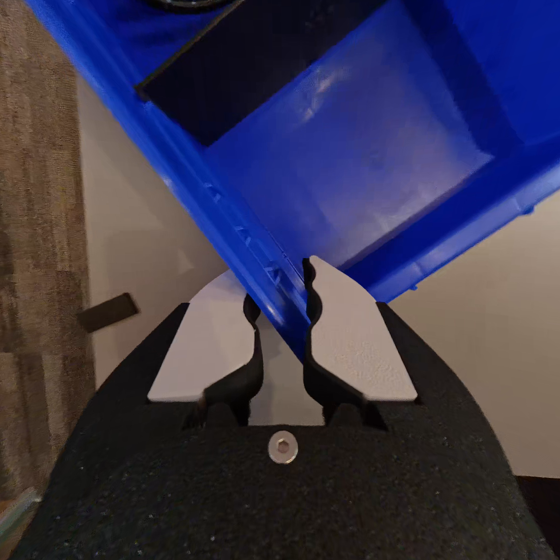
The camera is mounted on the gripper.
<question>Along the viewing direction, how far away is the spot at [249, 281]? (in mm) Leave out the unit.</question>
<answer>96</answer>
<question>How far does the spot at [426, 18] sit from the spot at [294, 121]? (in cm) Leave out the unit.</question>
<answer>10.4</answer>
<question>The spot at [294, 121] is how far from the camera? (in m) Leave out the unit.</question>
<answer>0.170</answer>
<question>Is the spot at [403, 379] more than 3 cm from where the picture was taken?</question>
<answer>Yes</answer>
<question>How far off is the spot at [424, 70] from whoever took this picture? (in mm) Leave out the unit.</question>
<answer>163</answer>
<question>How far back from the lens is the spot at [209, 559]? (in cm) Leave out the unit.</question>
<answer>3.7</answer>
